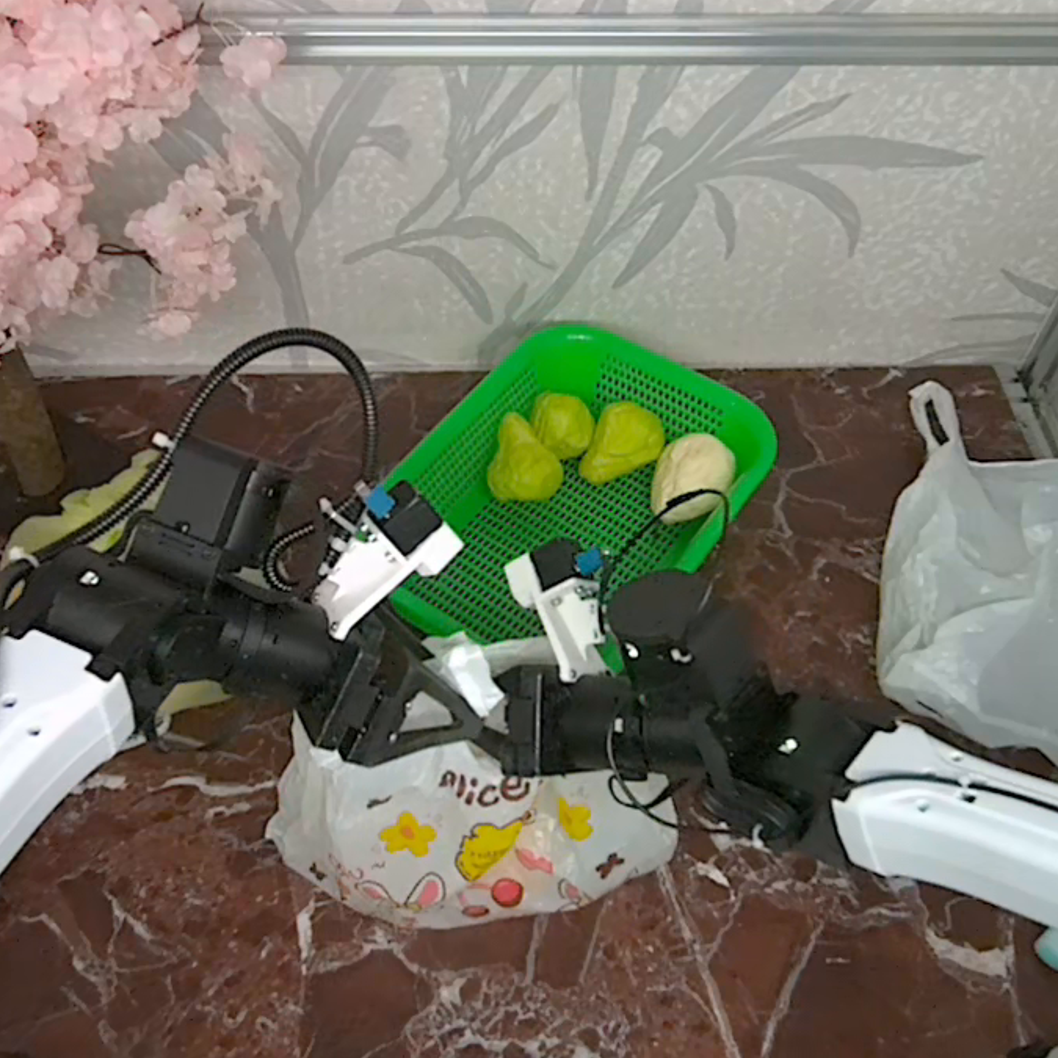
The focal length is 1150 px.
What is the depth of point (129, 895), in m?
0.884
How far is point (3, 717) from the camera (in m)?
0.494
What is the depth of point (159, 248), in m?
0.827
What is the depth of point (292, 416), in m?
1.207
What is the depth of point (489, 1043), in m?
0.813
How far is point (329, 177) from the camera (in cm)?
109.3
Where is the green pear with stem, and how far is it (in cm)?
(521, 471), 107.1 cm
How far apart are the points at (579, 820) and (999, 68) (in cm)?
74.9
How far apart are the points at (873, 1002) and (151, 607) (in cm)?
62.6
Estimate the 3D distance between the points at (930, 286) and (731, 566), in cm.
39.0
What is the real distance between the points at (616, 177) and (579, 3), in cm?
18.0
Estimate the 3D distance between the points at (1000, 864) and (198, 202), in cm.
67.0
